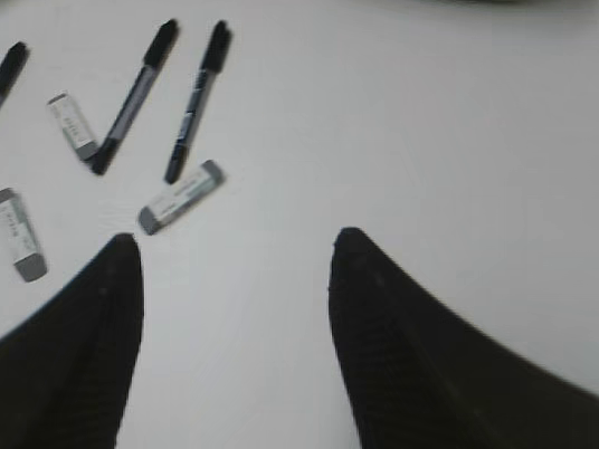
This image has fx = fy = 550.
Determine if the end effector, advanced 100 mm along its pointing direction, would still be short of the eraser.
yes
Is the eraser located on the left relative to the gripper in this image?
yes
